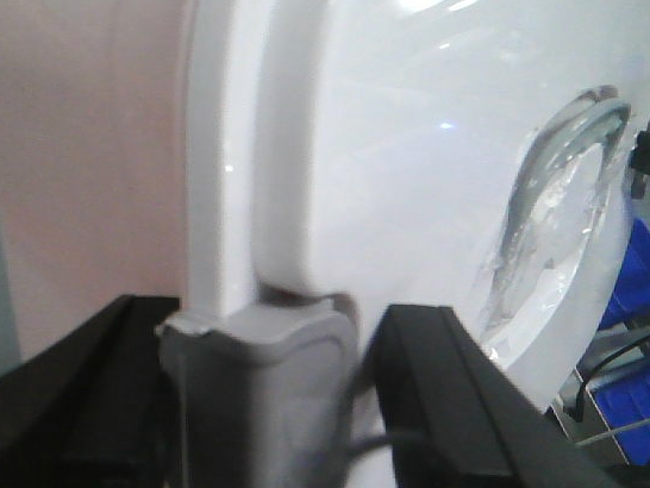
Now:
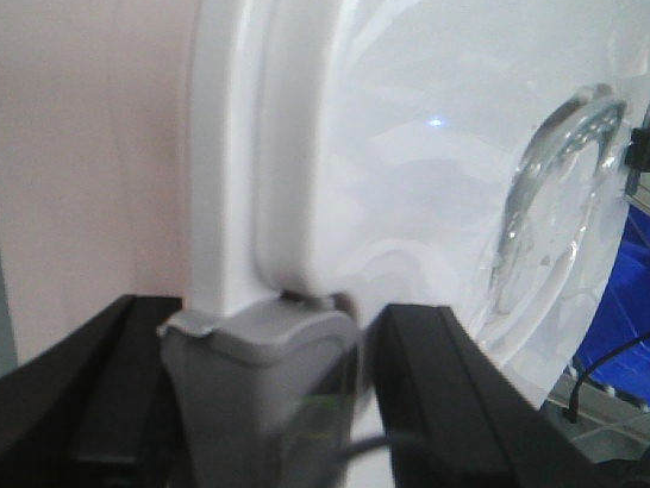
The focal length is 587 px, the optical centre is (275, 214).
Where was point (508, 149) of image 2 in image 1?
[510, 151]
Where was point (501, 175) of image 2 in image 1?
[503, 177]
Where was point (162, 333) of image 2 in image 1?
[159, 333]
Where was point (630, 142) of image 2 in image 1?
[635, 145]
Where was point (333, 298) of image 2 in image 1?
[332, 298]
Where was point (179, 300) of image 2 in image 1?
[176, 300]
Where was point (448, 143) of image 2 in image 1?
[448, 144]
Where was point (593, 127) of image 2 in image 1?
[596, 130]
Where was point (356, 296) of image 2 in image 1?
[356, 297]
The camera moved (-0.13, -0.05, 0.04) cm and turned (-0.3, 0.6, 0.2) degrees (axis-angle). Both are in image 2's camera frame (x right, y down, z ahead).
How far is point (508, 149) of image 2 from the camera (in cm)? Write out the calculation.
Match in image 1: (510, 151)
Lens distortion: small
With the camera's turn undone = (510, 151) rotated by (0.3, -0.6, -0.2) degrees = (503, 147)
Disparity in x = 503 - 508 = -5 px, too small to triangulate
Estimated depth ≈ 16.1 cm
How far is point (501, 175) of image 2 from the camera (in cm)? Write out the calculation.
Match in image 1: (503, 177)
Lens distortion: small
With the camera's turn undone = (503, 177) rotated by (0.3, -0.6, -0.2) degrees = (496, 173)
Disparity in x = 496 - 501 = -5 px, too small to triangulate
Estimated depth ≈ 16.3 cm
